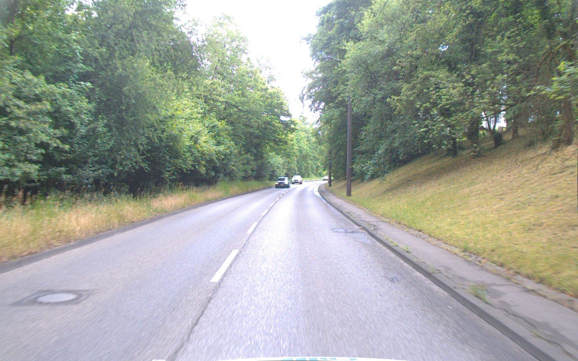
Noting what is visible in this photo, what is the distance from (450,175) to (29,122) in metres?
17.4

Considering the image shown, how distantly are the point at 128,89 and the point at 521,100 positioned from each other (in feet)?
37.2

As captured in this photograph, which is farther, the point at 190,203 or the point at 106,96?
the point at 190,203

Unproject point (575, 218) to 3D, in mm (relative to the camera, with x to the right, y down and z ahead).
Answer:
(5305, 730, 9151)

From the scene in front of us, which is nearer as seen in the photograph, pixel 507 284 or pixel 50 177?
pixel 507 284

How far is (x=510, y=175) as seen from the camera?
15785mm

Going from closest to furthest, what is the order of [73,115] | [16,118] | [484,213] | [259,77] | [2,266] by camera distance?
[2,266] < [16,118] < [484,213] < [73,115] < [259,77]

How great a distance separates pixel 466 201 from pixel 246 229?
6.58m

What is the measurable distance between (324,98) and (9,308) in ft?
147

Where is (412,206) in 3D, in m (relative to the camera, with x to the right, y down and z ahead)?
(4.22, 0.99, 17.23)

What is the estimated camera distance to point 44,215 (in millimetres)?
9910

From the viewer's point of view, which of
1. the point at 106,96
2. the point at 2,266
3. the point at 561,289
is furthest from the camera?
the point at 106,96

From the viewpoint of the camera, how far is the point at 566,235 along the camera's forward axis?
8.25 meters

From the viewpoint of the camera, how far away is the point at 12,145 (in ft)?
40.1

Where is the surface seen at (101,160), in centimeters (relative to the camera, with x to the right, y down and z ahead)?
(-701, -59, 1778)

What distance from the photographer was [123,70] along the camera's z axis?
15.3 m

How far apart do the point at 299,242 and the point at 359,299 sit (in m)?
5.20

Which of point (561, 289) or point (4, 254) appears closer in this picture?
point (561, 289)

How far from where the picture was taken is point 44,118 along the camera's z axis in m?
12.7

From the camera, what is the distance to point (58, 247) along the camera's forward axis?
9492 millimetres

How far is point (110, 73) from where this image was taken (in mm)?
15132

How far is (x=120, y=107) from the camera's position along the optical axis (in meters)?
17.0

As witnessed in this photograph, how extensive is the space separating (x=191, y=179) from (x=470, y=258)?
91.2 ft
